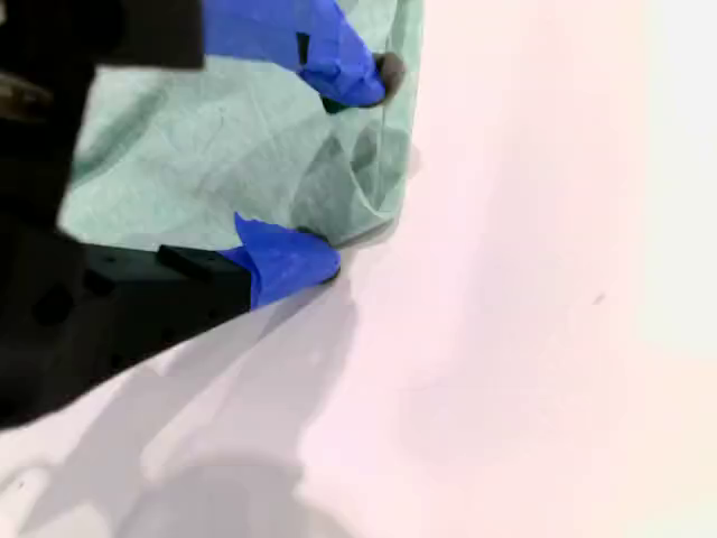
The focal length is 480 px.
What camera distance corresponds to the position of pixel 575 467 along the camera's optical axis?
0.116m

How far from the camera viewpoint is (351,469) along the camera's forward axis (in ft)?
0.420

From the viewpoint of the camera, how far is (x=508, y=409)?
0.411 feet

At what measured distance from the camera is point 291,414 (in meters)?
0.142

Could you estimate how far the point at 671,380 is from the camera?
118mm

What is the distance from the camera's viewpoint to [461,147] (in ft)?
0.537

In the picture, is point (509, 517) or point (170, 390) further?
point (170, 390)

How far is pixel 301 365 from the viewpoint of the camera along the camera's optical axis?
5.82 inches

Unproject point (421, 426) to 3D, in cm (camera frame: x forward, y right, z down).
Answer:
(13.0, 1.0, 4.9)

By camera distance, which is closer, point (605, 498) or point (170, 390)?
point (605, 498)

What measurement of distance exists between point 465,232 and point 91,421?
138 mm

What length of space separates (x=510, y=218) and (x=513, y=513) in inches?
3.41

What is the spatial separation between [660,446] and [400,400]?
0.062 meters

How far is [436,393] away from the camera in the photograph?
0.434 ft

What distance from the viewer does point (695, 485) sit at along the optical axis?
0.108 meters

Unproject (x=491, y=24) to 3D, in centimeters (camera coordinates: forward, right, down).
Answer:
(18.2, 4.0, -9.6)

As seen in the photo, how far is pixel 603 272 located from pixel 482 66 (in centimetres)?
9.5

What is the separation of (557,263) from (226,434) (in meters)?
0.112

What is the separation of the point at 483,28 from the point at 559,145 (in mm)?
64

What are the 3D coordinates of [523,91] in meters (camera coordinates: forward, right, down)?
(0.167, 0.048, -0.063)
